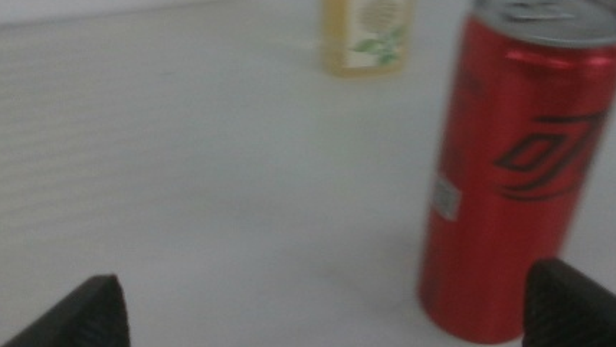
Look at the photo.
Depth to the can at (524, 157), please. 223 mm
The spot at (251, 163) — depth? 395 mm
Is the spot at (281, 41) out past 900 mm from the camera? no
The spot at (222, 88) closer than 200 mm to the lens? no
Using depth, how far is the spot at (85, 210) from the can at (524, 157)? 241 mm
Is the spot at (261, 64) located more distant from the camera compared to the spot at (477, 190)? yes
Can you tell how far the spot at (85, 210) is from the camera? 361 mm
